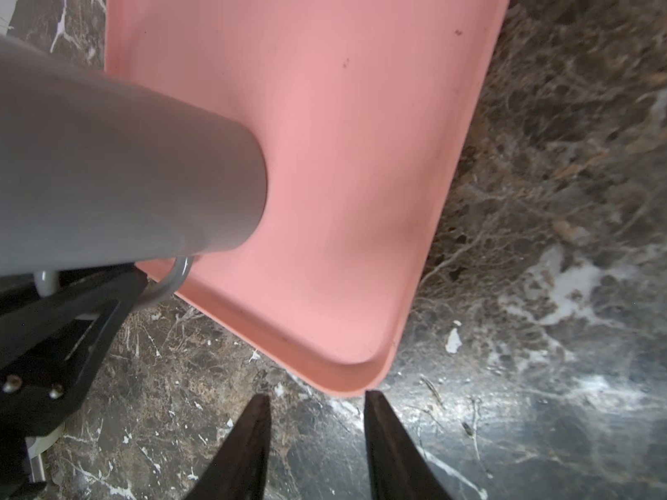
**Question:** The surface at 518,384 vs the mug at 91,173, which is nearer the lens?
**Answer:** Checking the surface at 518,384 against the mug at 91,173, the one with less depth is the mug at 91,173.

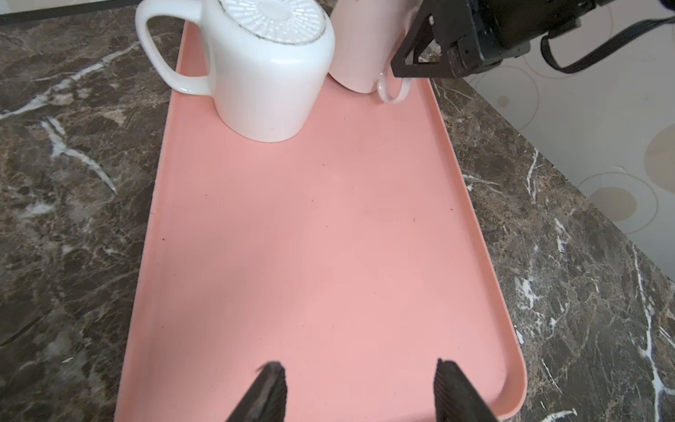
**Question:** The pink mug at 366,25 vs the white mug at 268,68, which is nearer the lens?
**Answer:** Checking the pink mug at 366,25 against the white mug at 268,68, the one with less depth is the white mug.

